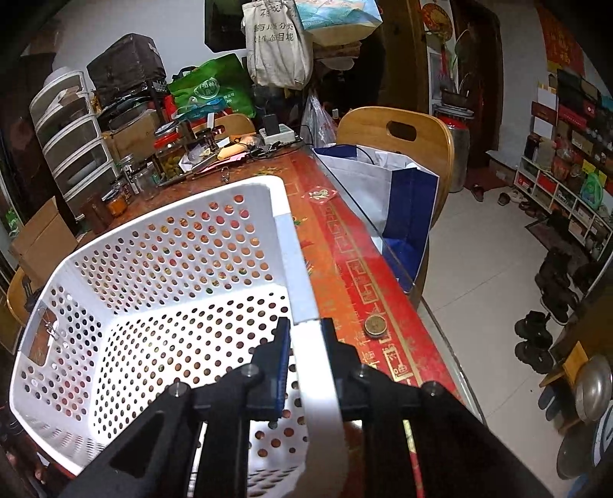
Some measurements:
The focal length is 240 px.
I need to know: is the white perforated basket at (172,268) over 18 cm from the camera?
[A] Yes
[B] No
[A] Yes
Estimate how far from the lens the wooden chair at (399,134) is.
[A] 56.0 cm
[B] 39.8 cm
[A] 56.0 cm
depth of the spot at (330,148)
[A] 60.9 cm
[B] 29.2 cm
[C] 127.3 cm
[A] 60.9 cm
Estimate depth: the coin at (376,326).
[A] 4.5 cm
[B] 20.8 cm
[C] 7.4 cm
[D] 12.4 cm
[B] 20.8 cm
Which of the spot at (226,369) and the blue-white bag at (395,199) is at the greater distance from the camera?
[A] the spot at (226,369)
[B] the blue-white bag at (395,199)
[B] the blue-white bag at (395,199)
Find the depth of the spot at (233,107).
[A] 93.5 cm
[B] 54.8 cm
[A] 93.5 cm
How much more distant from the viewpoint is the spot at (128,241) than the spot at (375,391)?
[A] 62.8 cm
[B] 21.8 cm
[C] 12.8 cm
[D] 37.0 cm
[C] 12.8 cm
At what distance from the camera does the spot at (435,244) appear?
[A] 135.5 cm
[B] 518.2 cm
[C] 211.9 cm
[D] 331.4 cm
[A] 135.5 cm
